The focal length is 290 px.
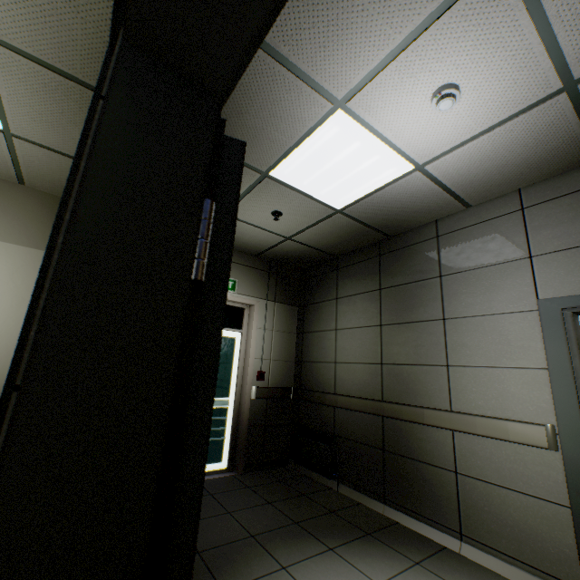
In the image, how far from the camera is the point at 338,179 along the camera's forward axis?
2832 mm

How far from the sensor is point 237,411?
14.5 ft

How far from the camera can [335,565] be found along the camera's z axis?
7.55ft

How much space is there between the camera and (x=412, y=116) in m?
2.09

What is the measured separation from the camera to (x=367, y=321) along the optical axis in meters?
3.97

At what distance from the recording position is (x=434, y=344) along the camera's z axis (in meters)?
3.16

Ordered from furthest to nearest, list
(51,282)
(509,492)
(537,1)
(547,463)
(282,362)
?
(282,362) → (509,492) → (547,463) → (537,1) → (51,282)

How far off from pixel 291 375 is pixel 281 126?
12.7 ft

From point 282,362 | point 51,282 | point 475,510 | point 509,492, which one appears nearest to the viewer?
point 51,282

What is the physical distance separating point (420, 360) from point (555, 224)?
177 cm

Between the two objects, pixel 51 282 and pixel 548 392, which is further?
pixel 548 392

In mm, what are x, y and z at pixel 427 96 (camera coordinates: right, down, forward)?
(916, -1291, 1936)

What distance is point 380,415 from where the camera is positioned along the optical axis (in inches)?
136

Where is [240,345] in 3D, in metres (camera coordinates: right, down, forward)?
(-0.80, 0.90, 4.68)

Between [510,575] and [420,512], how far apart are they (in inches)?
30.5

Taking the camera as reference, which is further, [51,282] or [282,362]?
[282,362]

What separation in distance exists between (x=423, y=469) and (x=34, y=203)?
517cm

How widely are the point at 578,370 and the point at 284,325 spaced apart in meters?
3.68

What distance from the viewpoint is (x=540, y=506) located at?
7.35 ft

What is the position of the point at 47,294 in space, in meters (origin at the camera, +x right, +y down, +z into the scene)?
(-0.35, 0.01, 0.42)

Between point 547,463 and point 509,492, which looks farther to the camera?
point 509,492

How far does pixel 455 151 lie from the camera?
7.83ft

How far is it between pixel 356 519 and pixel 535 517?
1.59 metres
